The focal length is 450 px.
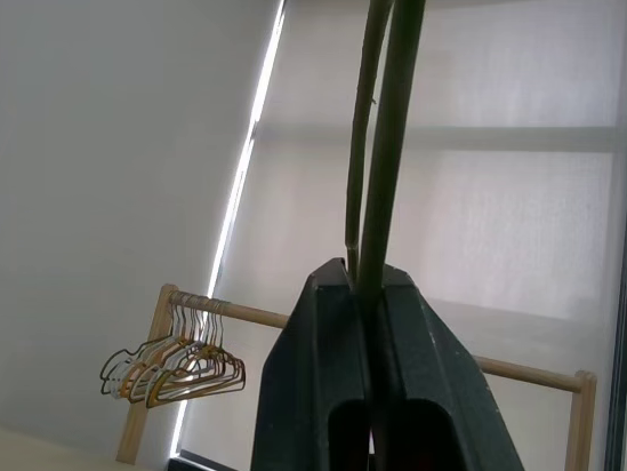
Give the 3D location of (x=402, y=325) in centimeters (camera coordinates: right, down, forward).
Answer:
(1.3, 1.4, 6.8)

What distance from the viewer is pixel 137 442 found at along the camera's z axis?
0.85 metres

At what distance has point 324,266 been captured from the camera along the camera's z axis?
0.270 feet

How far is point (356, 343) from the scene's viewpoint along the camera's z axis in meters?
0.07

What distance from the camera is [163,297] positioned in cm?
90.2

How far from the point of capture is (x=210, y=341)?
921mm

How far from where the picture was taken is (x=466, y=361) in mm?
67

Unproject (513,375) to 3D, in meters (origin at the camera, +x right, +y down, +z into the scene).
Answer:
(0.330, 0.232, 0.741)

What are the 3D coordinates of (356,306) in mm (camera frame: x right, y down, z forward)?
(7, 11, 72)

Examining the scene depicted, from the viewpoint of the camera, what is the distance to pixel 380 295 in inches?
2.90

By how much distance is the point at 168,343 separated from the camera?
88.2cm

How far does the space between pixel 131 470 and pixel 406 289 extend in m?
0.89

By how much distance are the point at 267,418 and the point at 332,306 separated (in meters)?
0.02

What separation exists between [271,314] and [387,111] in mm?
864

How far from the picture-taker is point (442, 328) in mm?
70
